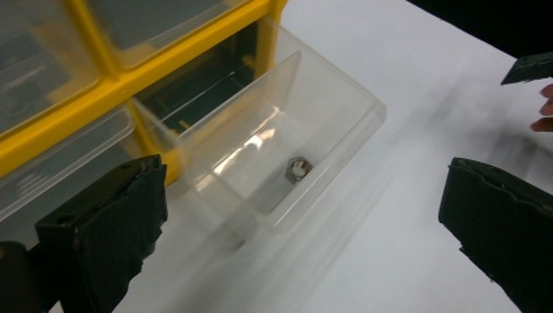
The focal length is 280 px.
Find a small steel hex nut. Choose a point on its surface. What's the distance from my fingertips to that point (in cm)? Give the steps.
Where the fingertips would meet: at (300, 175), depth ≈ 11.4 cm
Small steel hex nut: at (298, 168), depth ≈ 23.7 cm
Ahead = object depth − fingertip depth = 23.7 − 11.4 = 12.3 cm
Right of the fingertips ≈ 0.8 cm
Down from the fingertips ≈ 0.3 cm
Total distance = √(ahead² + right² + down²) = √(12.3² + 0.8² + 0.3²) = 12.3 cm
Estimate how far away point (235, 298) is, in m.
0.212
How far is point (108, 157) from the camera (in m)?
0.187
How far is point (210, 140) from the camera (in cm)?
20.6
